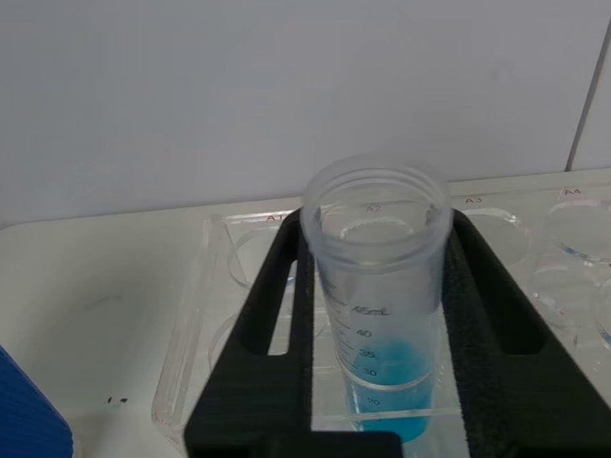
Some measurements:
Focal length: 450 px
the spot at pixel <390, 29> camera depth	8.9 inches
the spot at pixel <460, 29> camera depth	8.9 inches
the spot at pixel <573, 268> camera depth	9.1 inches
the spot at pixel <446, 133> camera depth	10.6 inches
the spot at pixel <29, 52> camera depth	9.7 inches
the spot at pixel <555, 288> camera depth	8.9 inches
